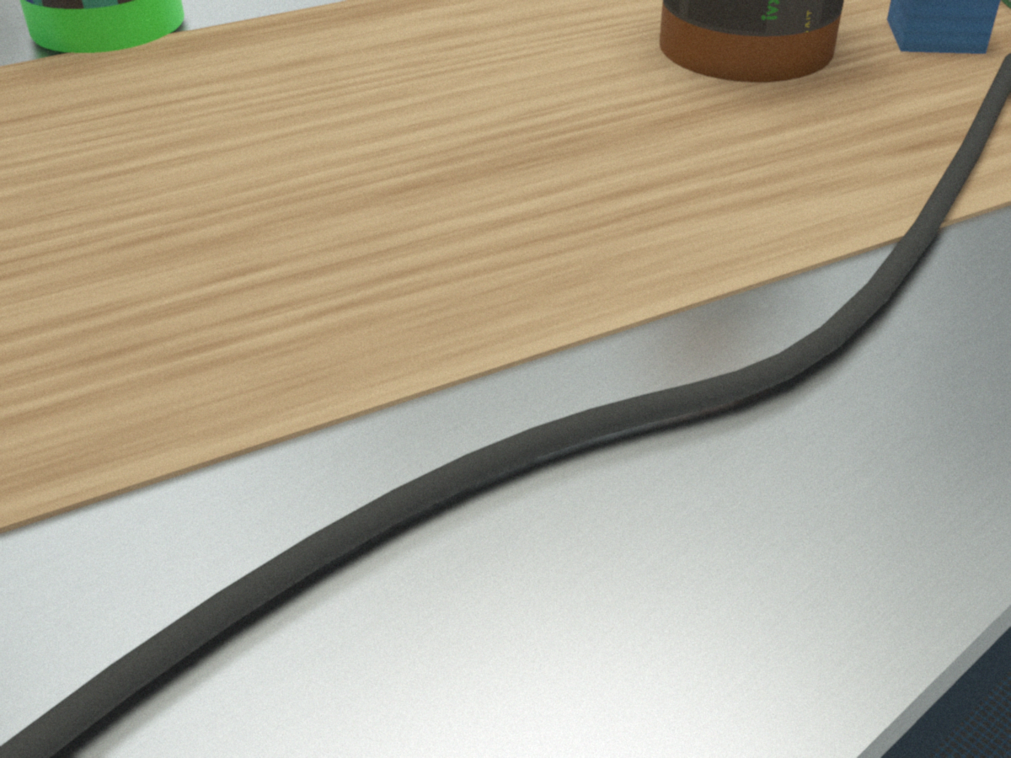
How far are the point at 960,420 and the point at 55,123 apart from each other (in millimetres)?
265

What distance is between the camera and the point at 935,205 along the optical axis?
28.0 centimetres

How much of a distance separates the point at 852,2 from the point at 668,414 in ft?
0.793

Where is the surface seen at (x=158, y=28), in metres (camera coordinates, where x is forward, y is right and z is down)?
(0.380, -0.118, -0.119)

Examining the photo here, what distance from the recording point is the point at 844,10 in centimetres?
39.4

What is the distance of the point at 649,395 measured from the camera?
22.5 centimetres

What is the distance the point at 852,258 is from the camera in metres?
0.276

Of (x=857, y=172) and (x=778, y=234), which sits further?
(x=857, y=172)

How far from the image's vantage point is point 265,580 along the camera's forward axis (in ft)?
0.624

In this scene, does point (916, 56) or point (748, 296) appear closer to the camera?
point (748, 296)

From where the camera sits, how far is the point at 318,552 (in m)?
0.195

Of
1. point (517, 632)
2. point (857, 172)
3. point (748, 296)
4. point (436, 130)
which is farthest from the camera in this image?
point (436, 130)

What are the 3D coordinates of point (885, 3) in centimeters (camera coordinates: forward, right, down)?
(39.8, 13.5, -13.4)

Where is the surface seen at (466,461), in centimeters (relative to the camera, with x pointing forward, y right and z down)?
(21.1, -0.7, 1.6)

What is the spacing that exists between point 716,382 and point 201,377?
0.359ft

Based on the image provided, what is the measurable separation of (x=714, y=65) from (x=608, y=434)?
6.81 inches

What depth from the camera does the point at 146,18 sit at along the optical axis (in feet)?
1.229

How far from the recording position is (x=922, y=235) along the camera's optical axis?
0.271m

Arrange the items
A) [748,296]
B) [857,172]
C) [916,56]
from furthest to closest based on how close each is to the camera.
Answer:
[916,56] > [857,172] > [748,296]

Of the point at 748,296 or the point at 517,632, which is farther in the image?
the point at 748,296

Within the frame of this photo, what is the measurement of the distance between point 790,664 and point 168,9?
30.9 cm

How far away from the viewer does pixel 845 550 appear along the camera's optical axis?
20.3 centimetres

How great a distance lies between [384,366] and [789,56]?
18.1 centimetres
